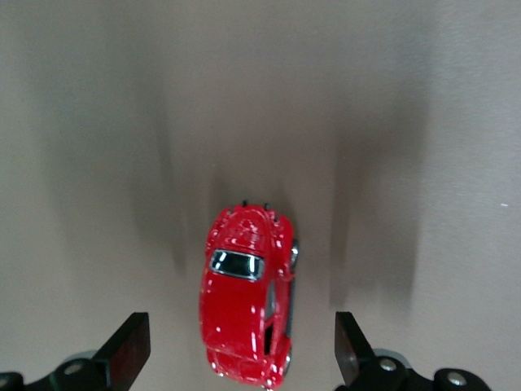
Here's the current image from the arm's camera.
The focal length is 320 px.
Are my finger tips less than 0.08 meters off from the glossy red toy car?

Yep.

